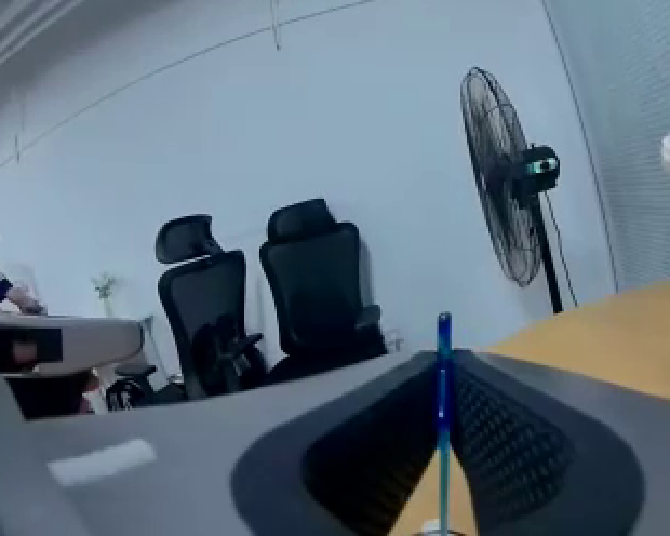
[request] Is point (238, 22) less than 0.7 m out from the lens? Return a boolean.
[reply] False
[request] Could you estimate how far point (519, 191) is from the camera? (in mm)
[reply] 968 mm
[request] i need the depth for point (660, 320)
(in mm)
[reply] 395 mm
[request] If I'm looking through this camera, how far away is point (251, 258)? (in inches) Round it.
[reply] 75 in
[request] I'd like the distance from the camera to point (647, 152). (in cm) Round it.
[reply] 72 cm
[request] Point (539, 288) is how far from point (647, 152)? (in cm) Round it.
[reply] 94 cm
